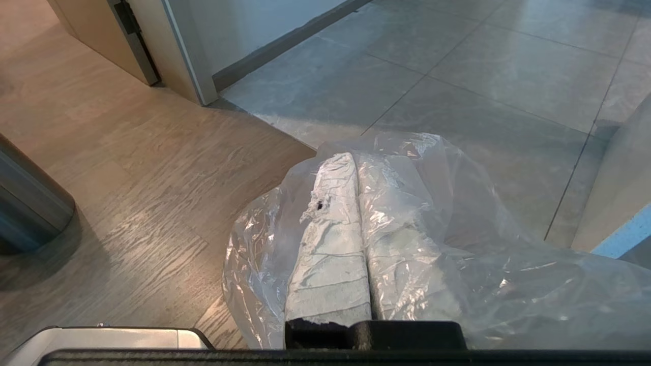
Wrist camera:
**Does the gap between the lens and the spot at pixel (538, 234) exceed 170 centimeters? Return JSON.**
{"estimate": false}

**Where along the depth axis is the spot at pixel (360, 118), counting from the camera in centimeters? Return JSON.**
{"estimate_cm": 119.7}

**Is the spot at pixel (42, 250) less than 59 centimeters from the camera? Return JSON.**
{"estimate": false}

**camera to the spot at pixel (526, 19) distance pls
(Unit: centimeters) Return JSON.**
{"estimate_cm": 169.3}

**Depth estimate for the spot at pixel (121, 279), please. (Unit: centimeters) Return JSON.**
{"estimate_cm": 82.5}

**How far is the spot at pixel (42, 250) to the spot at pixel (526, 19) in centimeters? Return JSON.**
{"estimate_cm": 226.2}

